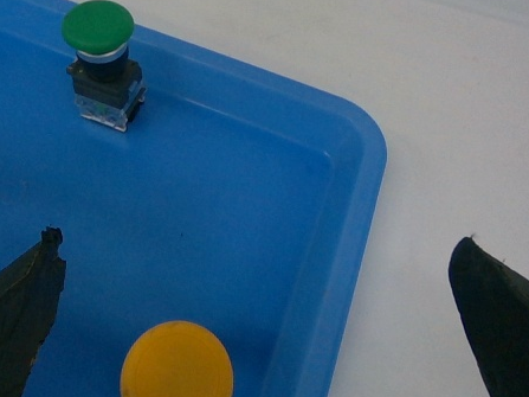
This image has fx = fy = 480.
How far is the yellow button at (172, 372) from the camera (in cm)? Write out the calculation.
True size ≈ 3.7 cm
Edges: (121, 372), (232, 372)
Size in pixels = 232 − 121 = 111 px
Depth = focal length × true size ÷ size in pixels = 480 × 3.7 ÷ 111 = 16.0 cm
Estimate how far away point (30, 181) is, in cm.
27.7
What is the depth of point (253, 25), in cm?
37.1
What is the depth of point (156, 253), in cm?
25.8
